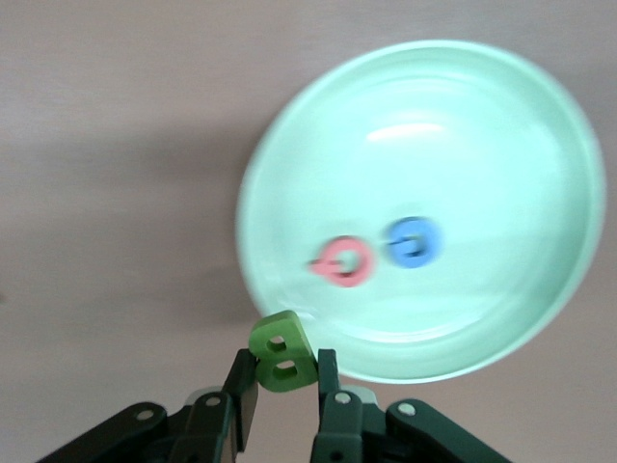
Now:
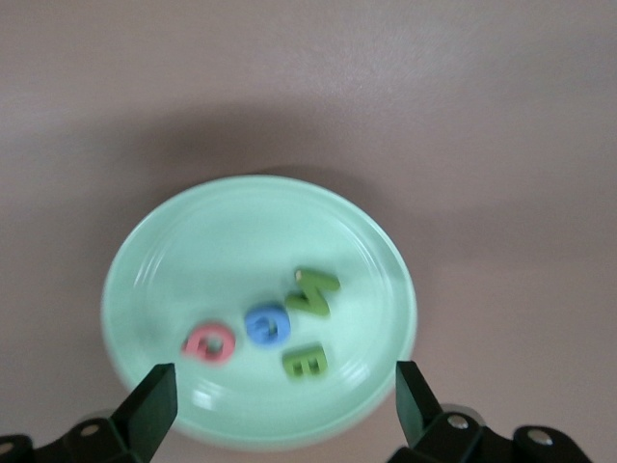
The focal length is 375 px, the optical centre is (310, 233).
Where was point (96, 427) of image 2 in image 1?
on the gripper
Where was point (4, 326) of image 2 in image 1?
[108, 235]
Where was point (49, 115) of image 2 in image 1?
out of view
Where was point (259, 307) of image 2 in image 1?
[408, 220]
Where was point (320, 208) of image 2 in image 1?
[499, 98]
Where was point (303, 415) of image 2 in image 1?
[442, 354]
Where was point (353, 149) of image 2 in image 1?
[542, 29]
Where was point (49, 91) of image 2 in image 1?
out of view
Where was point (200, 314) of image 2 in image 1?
[338, 228]
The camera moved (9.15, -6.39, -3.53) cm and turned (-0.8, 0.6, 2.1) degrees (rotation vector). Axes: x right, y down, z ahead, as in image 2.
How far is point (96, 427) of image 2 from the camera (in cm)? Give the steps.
Match in image 1: it moves with the camera, so can't triangulate
Estimated depth ≈ 10.4 cm
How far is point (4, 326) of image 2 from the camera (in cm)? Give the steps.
Match in image 1: (108, 235)
Lens distortion: small
Without the rotation = (108, 235) rotated by (0.8, -0.6, -2.1) degrees = (103, 237)
Disparity in x = 103 − 4 = 99 px
Pixels from centre = 103 − 310 = -207 px
Depth = (focal length × move right − pixels from centre × move ahead) ÷ disparity = (375 × 9.15 − (-207) × (-3.53)) ÷ 99 = (3431.25 − 730.71) ÷ 99 = 2700.54 ÷ 99 = 27.3 cm
